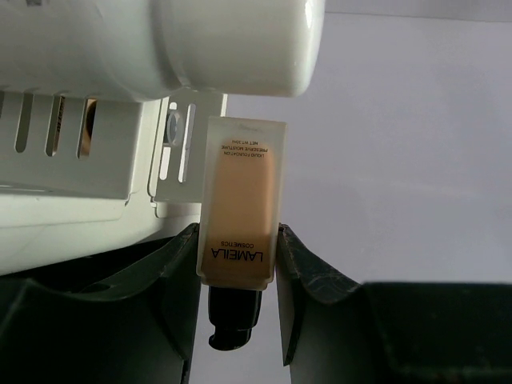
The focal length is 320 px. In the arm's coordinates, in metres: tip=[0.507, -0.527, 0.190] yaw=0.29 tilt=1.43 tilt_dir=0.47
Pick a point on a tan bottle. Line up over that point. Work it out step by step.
Tan bottle: at (238, 228)
Where the gripper would land: (180, 223)
Gap right in the picture ≈ -0.017 m (as if seen from straight overhead; perspective puts the point's pixel right of the landing spot)
Gap up in the picture ≈ 0.020 m
Picture right, in the arm's axes = (cos(yaw), sin(yaw)) = (cos(0.29), sin(0.29)) = (0.958, 0.286)
Picture up, in the arm's axes = (-sin(yaw), cos(yaw)) = (-0.286, 0.958)
Move = gap right × picture right + gap up × picture up = -0.017 × (0.958, 0.286) + 0.020 × (-0.286, 0.958) = (-0.022, 0.014) m
New position = tip + move = (0.507, -0.527) + (-0.022, 0.014) = (0.485, -0.513) m
Length of the move = √((-0.022)² + 0.014²) = 0.026 m
Lined up already (within 0.02 m)? 0.026 ≥ 0.02, so no
